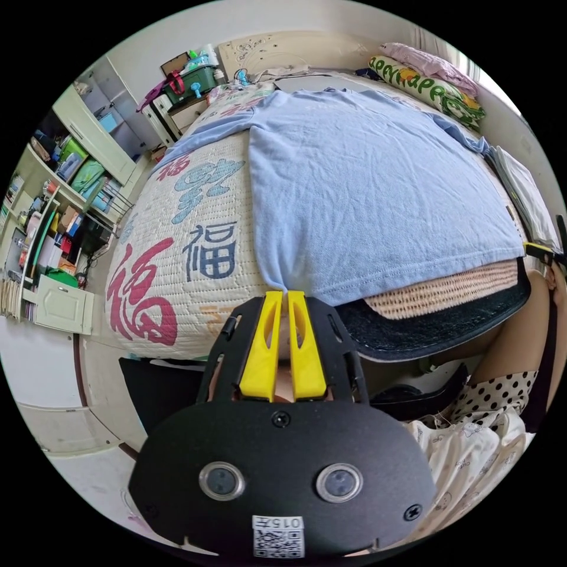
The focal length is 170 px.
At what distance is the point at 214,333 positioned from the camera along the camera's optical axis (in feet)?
1.09

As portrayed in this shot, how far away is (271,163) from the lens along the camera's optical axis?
36.6cm

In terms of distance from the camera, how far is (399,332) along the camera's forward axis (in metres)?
0.24

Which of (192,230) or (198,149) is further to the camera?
(198,149)

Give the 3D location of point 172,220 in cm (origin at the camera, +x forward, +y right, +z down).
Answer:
(39.2, -32.6, -19.7)

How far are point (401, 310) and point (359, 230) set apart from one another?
0.17 metres

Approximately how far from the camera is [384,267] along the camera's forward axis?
25.1 cm

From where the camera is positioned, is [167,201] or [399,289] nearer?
[399,289]

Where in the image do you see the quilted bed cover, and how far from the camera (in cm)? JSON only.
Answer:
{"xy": [177, 237], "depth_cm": 36.3}

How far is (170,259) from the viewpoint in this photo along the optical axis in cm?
33.9

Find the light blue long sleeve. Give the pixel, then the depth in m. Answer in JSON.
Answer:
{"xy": [377, 183], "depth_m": 0.294}

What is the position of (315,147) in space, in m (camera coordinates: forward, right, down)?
(0.359, 0.086, -0.395)

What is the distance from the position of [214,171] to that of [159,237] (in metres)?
0.29

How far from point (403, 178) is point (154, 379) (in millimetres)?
1044

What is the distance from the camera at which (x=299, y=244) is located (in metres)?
0.29

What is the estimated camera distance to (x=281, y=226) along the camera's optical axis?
0.982ft

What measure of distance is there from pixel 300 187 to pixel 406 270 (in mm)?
270

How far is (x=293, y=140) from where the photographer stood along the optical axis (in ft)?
1.27
